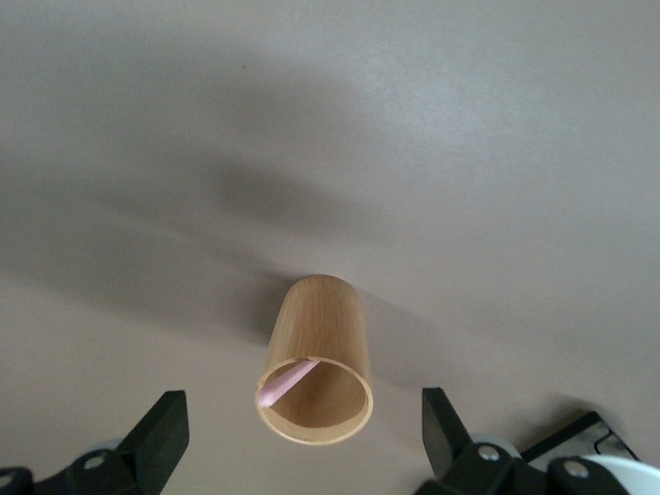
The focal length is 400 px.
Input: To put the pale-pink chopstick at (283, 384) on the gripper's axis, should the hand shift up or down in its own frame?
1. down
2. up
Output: 1
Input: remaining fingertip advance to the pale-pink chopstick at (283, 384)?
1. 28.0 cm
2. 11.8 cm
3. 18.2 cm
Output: 2
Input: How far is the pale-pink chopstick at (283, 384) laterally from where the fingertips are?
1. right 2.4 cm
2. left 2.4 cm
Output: 2
